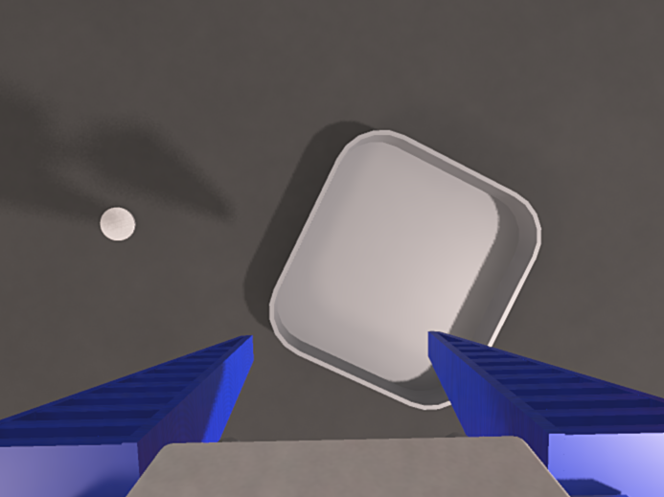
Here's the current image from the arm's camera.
Q: Depth estimate for the tray @ x=401, y=265, please.
Options: 27.3 centimeters | 49.7 centimeters
A: 27.3 centimeters
Q: Estimate the distance from the camera to the surface at x=598, y=353.
Options: 90.7 centimeters | 28.7 centimeters | 51.0 centimeters
A: 28.7 centimeters
Q: Depth estimate for the surface at x=278, y=252, please.
Options: 56.4 centimeters | 117.0 centimeters | 27.2 centimeters
A: 27.2 centimeters
Q: Tell me if the coin @ x=118, y=223 is nearer to the camera than 50 centimeters.
Options: Yes | No
A: Yes
Q: How far is the surface at x=453, y=247 from me, looking through this camera?
Options: 27.4 centimeters | 14.5 centimeters
A: 27.4 centimeters
Q: Could you estimate how far the surface at x=215, y=244 is from the camera?
Options: 48.8 centimeters | 26.9 centimeters
A: 26.9 centimeters
Q: From where this photo was taken, how far away is the surface at x=611, y=98?
Options: 89.5 centimeters | 49.6 centimeters | 15.3 centimeters | 27.5 centimeters
A: 27.5 centimeters
Q: I'd like the distance from the camera to the surface at x=453, y=315.
Options: 27.7 centimeters | 44.1 centimeters
A: 27.7 centimeters
